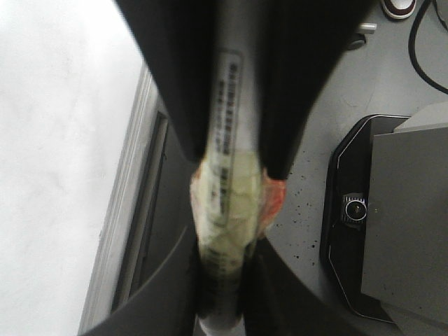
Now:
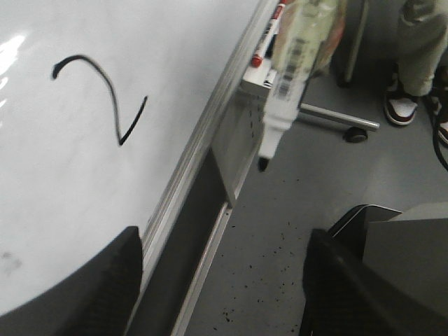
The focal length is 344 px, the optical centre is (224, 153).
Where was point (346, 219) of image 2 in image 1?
[351, 135]
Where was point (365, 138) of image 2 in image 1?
[363, 43]
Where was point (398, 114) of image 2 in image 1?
[397, 7]
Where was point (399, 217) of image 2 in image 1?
[404, 123]
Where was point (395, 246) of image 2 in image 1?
[398, 158]
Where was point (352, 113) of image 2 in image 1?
hidden
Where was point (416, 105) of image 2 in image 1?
out of view
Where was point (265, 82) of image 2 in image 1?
hidden
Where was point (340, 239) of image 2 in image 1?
[347, 156]
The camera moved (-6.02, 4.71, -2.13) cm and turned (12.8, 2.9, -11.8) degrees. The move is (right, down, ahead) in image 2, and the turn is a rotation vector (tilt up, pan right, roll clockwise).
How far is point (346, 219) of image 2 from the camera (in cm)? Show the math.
Match in image 1: (351, 135)
Lens distortion: small
Corrected for the turn = (351, 135) rotated by (-12.8, -2.9, 11.8) degrees = (327, 237)
Parallax in x = 327 − 346 = -19 px
Pixels from centre = 327 − 224 = 103 px
Depth = (focal length × move right − pixels from centre × move ahead) / parallax = (344 × (-6.02) − 103 × (-2.13)) / (-19) = (-2070.88 − (-219.39)) / (-19) = -1851.49 / (-19) = 97.4 cm
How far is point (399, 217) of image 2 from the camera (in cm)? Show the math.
Match in image 1: (404, 123)
Lens distortion: small
Corrected for the turn = (404, 123) rotated by (-12.8, -2.9, 11.8) degrees = (380, 235)
Parallax in x = 380 − 399 = -19 px
Pixels from centre = 380 − 224 = 156 px
Depth = (focal length × move right − pixels from centre × move ahead) / parallax = (344 × (-6.02) − 156 × (-2.13)) / (-19) = (-2070.88 − (-332.28)) / (-19) = -1738.6 / (-19) = 91.5 cm
